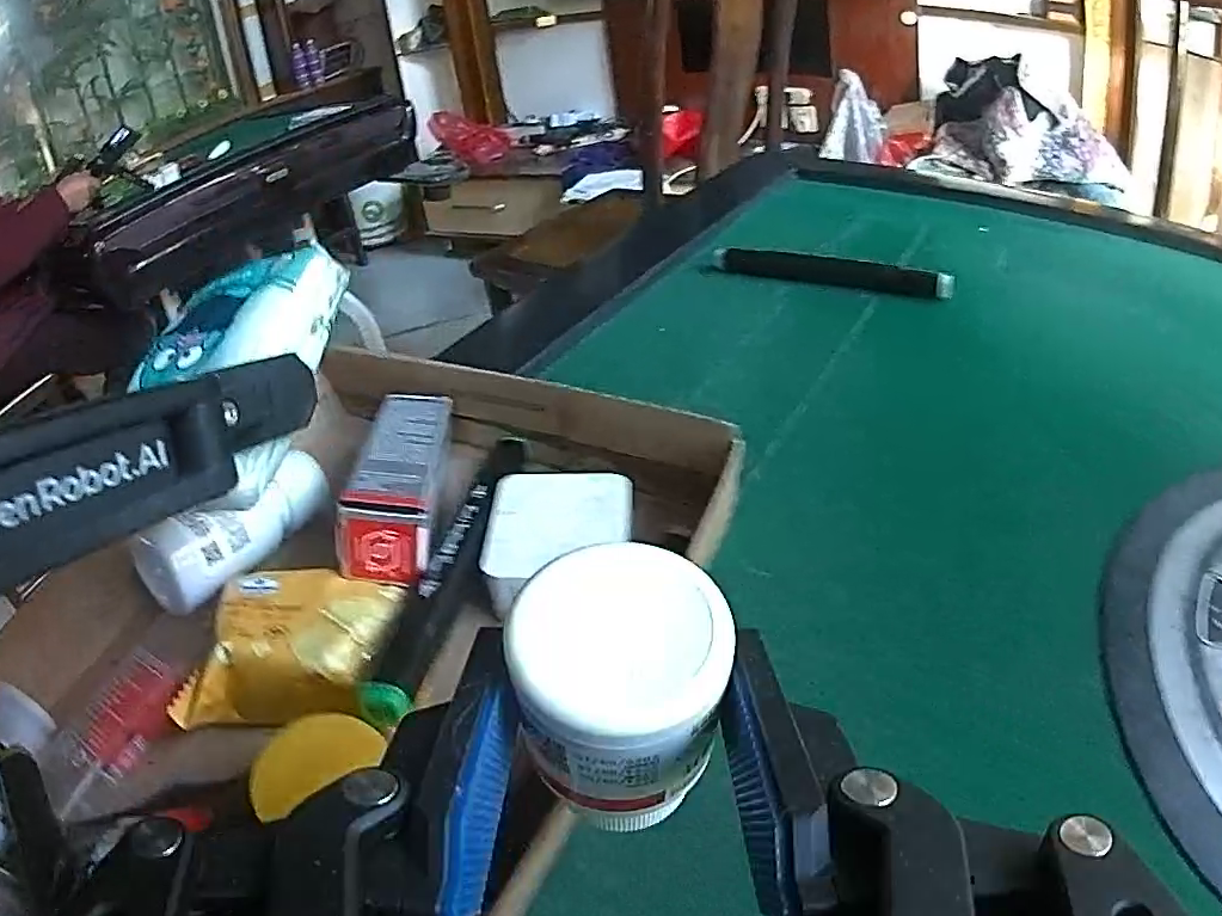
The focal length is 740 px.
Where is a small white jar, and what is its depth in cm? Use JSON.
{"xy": [618, 677], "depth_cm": 10.0}
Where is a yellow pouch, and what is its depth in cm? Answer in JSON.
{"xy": [305, 638], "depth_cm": 19.5}
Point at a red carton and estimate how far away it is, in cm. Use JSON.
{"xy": [392, 508], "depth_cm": 21.6}
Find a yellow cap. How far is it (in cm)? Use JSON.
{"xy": [314, 758], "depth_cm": 16.0}
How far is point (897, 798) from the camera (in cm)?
7.2
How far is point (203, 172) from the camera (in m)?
1.29
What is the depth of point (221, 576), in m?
0.22
